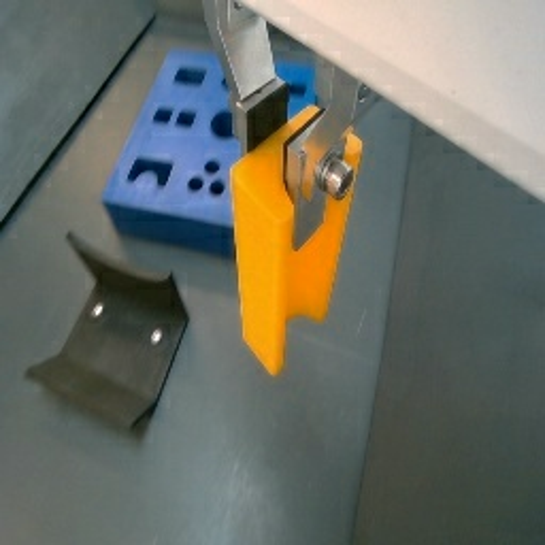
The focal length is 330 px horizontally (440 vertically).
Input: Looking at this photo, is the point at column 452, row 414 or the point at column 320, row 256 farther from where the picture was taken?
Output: The point at column 452, row 414.
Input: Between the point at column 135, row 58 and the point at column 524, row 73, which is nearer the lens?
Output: The point at column 524, row 73.
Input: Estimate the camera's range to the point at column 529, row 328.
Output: Approximately 243 mm.
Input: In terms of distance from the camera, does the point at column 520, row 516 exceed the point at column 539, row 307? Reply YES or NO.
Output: NO.
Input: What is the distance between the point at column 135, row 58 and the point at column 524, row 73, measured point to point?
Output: Approximately 641 mm.
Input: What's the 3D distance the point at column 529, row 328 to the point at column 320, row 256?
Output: Approximately 187 mm.
